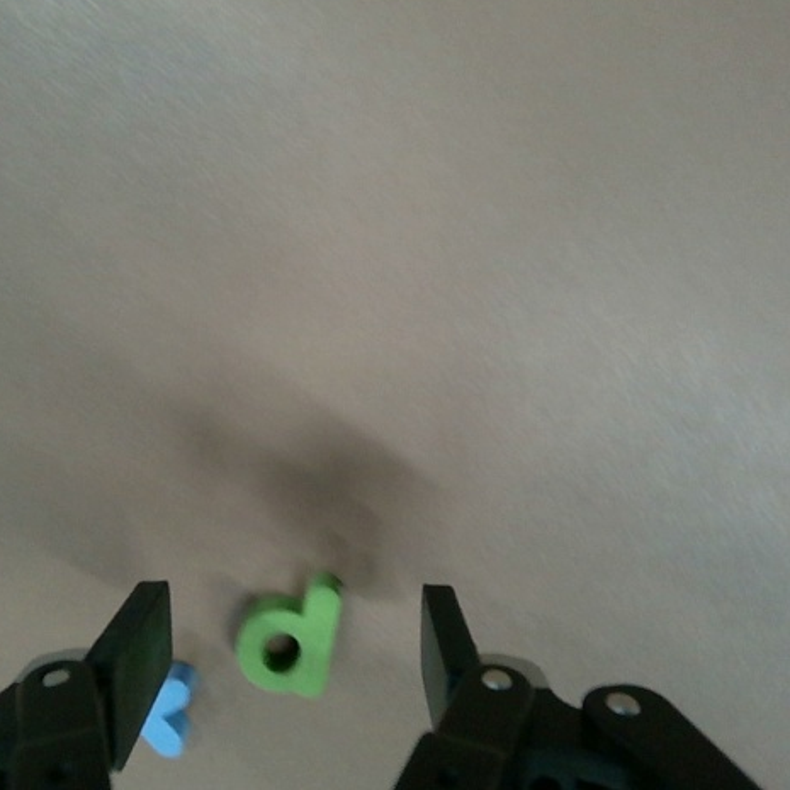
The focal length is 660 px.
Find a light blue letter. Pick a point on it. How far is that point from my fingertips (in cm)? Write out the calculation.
Where the fingertips would meet: at (293, 638), depth ≈ 16.4 cm
Light blue letter: at (169, 722), depth ≈ 17.9 cm
Ahead = object depth − fingertip depth = 17.9 − 16.4 = 1.5 cm
Right of the fingertips ≈ -3.5 cm
Down from the fingertips ≈ 2.9 cm
Straight-line distance = √(ahead² + right² + down²) = √(1.5² + (-3.5)² + 2.9²) = 4.8 cm
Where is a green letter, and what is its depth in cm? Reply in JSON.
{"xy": [291, 637], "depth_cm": 17.9}
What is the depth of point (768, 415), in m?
0.16
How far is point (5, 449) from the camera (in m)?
0.17
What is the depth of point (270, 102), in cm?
15.1
